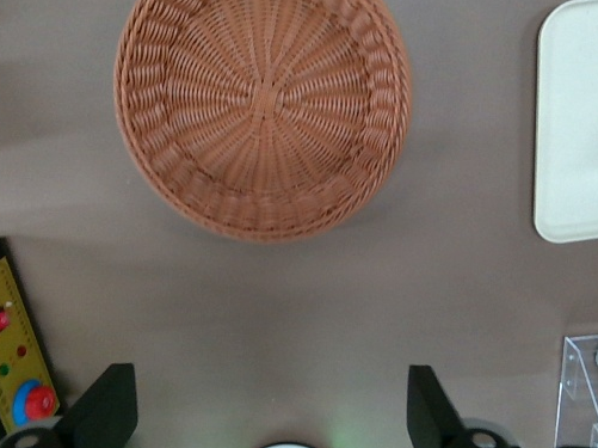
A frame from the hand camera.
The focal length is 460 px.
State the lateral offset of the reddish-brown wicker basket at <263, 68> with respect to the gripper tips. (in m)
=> 0.034 m left or so.
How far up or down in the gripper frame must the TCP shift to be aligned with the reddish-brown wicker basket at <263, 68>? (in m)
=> The gripper should go 0.158 m up.
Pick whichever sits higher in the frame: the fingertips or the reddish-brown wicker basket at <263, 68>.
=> The reddish-brown wicker basket at <263, 68> is higher in the frame.
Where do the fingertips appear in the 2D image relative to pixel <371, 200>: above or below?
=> In the 2D image, the fingertips are below pixel <371, 200>.
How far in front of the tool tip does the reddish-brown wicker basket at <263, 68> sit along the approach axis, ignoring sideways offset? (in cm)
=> Approximately 34.7 cm.
